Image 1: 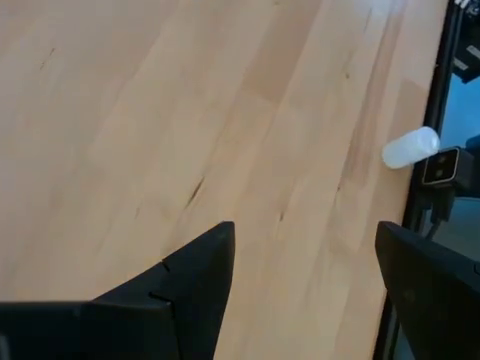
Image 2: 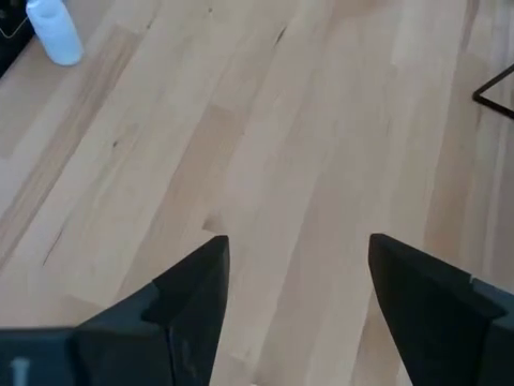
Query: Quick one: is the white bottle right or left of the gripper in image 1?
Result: right
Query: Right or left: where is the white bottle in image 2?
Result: left
